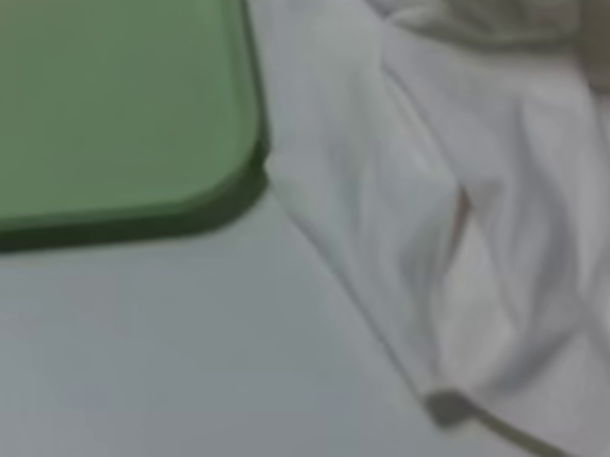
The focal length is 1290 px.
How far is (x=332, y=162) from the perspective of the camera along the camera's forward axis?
15.16 inches

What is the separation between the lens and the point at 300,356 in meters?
0.358

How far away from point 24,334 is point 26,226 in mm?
33

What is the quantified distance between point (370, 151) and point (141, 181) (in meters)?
0.069

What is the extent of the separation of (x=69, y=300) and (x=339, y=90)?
4.16 inches

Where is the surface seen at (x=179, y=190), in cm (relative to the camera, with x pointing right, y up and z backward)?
(-3.7, 1.1, -37.5)

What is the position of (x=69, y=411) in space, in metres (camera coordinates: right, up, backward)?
(-0.064, -0.049, -0.344)

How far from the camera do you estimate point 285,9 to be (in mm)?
410

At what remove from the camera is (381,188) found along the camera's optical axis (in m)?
0.379

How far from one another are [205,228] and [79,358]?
0.054m

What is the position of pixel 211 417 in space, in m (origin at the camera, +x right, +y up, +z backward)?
(-0.025, -0.051, -0.346)

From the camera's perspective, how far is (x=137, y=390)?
34.8 cm

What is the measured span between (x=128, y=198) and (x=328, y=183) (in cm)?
5.9

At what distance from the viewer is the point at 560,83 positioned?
0.392m

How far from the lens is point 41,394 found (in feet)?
1.133

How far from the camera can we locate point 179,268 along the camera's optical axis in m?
0.367

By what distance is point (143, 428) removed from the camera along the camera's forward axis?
34.3 centimetres

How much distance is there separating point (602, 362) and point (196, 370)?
109 millimetres
